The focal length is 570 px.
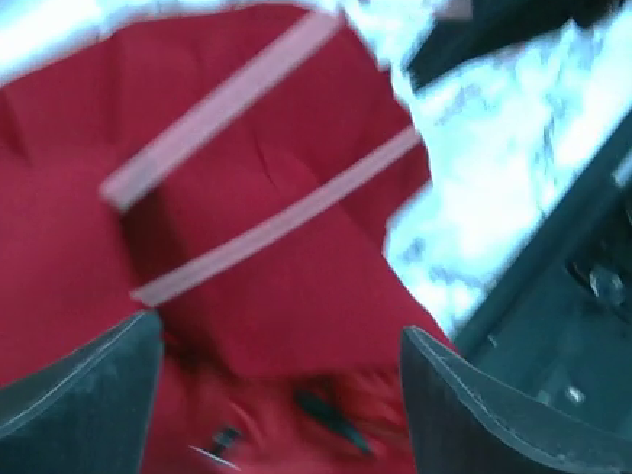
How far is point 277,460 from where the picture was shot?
29.7 centimetres

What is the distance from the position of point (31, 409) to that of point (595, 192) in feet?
1.667

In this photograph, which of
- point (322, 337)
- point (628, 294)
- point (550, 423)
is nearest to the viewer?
point (550, 423)

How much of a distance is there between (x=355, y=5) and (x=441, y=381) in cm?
45.0

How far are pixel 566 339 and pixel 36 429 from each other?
0.433 meters

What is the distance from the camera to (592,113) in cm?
53.1

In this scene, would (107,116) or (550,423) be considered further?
(107,116)

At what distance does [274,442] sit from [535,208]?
0.301 m

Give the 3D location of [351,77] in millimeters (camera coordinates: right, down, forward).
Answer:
(24, -109, 399)

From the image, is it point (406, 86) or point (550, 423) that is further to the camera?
point (406, 86)

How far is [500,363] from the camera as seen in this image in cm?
42.1

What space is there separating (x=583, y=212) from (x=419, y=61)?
28.0 cm

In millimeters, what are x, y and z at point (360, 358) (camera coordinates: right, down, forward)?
(24, 67, 309)

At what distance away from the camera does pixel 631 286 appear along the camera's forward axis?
1.547 ft

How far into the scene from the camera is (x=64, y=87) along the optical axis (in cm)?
36.3

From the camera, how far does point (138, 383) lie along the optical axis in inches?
5.26

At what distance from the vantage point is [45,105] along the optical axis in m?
0.354

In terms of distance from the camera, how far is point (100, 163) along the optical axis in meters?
0.322

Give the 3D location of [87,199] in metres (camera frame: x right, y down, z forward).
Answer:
(-0.123, -0.020, 0.303)

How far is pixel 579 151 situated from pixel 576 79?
3.04 inches

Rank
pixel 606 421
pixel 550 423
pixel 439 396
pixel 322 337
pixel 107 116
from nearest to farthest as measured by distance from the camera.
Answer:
pixel 550 423 < pixel 439 396 < pixel 322 337 < pixel 107 116 < pixel 606 421

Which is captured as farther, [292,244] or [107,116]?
[107,116]

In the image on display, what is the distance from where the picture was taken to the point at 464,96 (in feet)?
1.623
